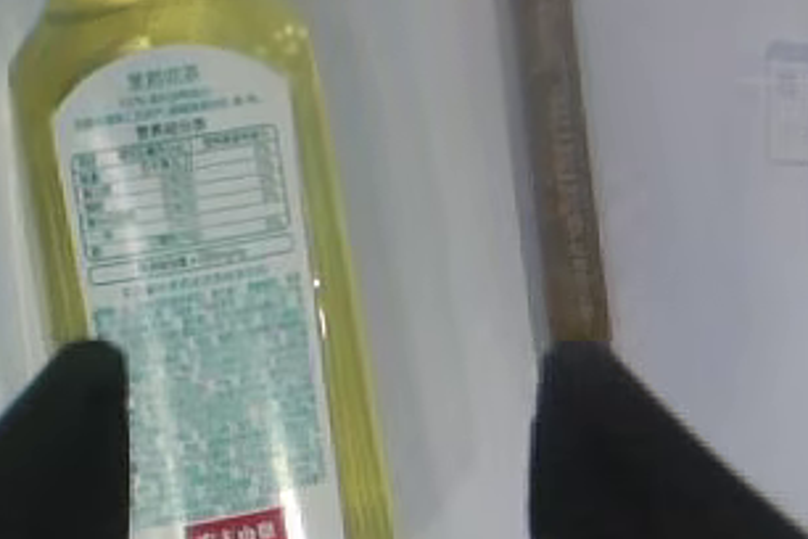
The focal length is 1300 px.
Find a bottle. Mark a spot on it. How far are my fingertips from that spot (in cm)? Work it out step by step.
Where the fingertips would meet: pixel (334, 429), depth ≈ 12.0 cm
Bottle: pixel (186, 262), depth ≈ 23.0 cm
Forward = object depth - fingertip depth = 23.0 - 12.0 = 11.0 cm
Right of the fingertips ≈ -2.4 cm
Down from the fingertips ≈ -0.1 cm
Total distance = sqrt(forward^2 + right^2 + down^2) = sqrt(11.0^2 + (-2.4)^2 + (-0.1)^2) = 11.3 cm
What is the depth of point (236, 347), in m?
0.231
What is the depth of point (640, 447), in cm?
9.6
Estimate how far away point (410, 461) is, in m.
0.297
